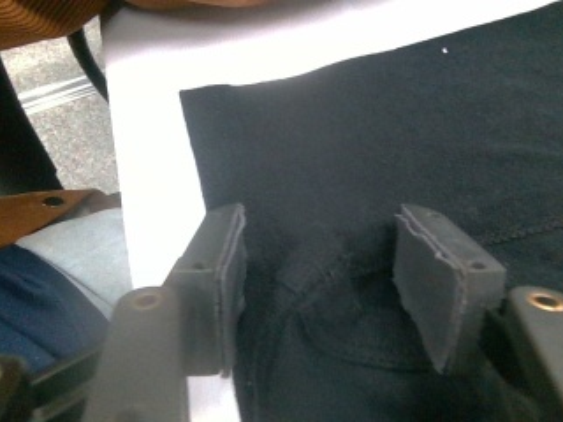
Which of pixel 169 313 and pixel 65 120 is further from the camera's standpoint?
pixel 65 120

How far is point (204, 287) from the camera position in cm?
7.1

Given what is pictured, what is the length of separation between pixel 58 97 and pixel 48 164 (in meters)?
0.978

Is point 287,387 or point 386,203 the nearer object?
point 287,387

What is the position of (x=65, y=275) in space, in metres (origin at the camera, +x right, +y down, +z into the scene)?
(-0.129, 0.039, 0.230)

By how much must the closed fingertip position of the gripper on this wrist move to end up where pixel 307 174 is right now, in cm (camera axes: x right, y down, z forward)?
(-0.2, -1.8, 0.9)

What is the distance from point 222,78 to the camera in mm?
156

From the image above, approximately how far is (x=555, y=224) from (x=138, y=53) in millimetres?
166

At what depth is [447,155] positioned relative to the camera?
120 millimetres

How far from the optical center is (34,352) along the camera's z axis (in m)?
0.185

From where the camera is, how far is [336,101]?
14.3cm

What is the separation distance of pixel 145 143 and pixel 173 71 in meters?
0.038

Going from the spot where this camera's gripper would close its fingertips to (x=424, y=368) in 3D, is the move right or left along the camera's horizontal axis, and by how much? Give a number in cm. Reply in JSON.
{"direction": "right", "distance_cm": 2.3}

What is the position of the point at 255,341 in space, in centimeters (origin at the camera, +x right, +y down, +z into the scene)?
(-0.6, 3.1, 9.1)

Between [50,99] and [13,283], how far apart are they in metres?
1.169

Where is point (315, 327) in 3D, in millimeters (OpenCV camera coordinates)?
(8, 28, 92)

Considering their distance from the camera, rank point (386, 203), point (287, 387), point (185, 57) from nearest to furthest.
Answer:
point (287, 387) < point (386, 203) < point (185, 57)

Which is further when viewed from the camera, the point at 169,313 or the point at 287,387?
the point at 287,387

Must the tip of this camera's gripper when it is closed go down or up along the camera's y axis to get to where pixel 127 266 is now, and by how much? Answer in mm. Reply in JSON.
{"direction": "down", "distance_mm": 28}

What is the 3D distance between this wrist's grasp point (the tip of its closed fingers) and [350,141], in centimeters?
3.7

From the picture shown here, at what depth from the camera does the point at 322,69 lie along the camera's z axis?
0.515 feet

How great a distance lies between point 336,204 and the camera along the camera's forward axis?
0.368ft

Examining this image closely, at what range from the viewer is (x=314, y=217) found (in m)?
0.110

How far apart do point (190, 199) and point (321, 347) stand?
5.7 cm

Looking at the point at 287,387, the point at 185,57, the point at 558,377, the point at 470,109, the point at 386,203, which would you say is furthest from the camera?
the point at 185,57

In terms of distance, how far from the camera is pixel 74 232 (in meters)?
0.257
